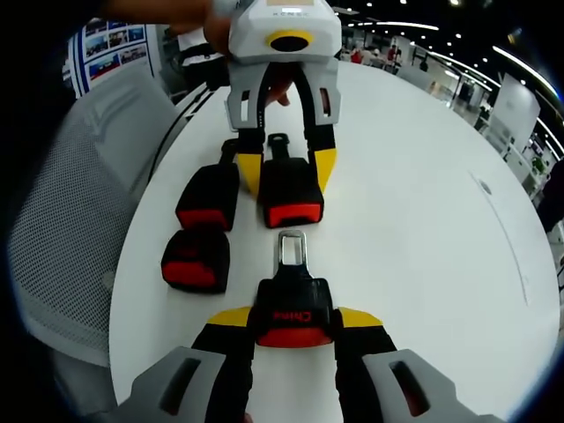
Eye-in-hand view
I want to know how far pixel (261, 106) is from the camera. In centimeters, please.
about 14.1 cm
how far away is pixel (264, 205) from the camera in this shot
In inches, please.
about 6.1 in
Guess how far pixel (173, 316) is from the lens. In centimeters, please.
about 11.9 cm
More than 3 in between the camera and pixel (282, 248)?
yep
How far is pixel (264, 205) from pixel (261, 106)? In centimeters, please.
about 8.9 cm
